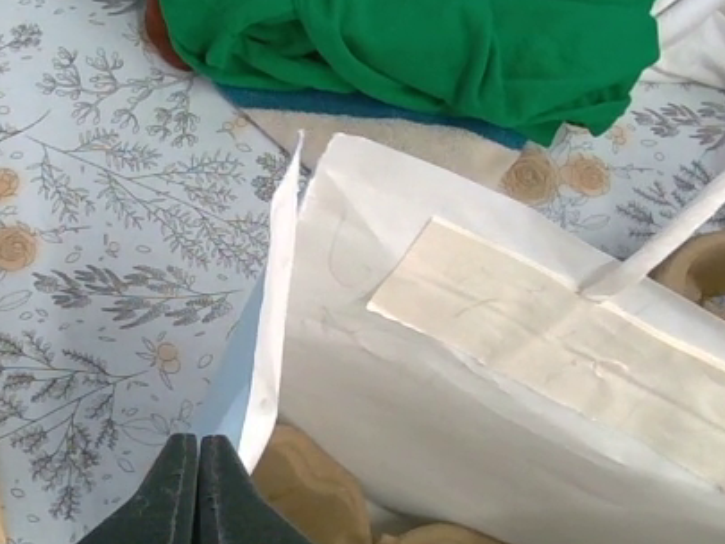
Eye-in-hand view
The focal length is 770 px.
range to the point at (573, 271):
0.207 m
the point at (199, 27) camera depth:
0.425 m
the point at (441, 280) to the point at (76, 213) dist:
0.281 m
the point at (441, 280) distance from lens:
0.208 m
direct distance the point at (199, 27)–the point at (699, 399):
0.317 m
